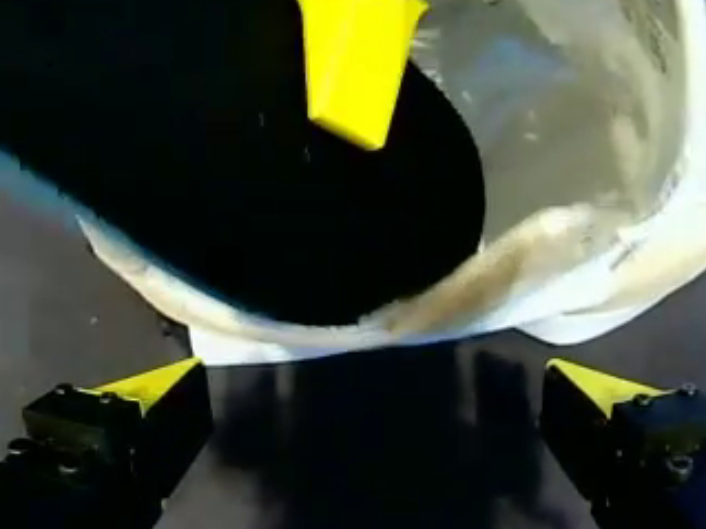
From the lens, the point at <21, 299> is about eight inches away.
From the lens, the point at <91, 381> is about eight inches away.
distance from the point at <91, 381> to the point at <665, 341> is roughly eleven inches
